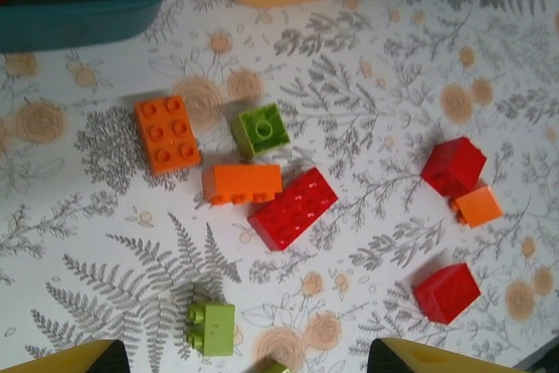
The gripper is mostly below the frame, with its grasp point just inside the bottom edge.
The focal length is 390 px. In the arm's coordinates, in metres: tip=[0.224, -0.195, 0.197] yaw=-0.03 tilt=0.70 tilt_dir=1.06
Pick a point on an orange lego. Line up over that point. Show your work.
Orange lego: at (162, 118)
Where the gripper would land: (149, 305)
Gap right in the picture ≈ 0.003 m
Gap up in the picture ≈ 0.122 m
Picture right, in the arm's axes = (cos(yaw), sin(yaw)) = (cos(-0.03), sin(-0.03)) = (1.000, -0.030)
Picture up, in the arm's axes = (-sin(yaw), cos(yaw)) = (0.030, 1.000)
Move = gap right × picture right + gap up × picture up = 0.003 × (1.000, -0.030) + 0.122 × (0.030, 1.000) = (0.007, 0.122) m
Goal = tip + move = (0.224, -0.195) + (0.007, 0.122) = (0.231, -0.073) m
Length of the move = √(0.007² + 0.122²) = 0.122 m
Lined up already (within 0.02 m)? 0.122 ≥ 0.02, so no
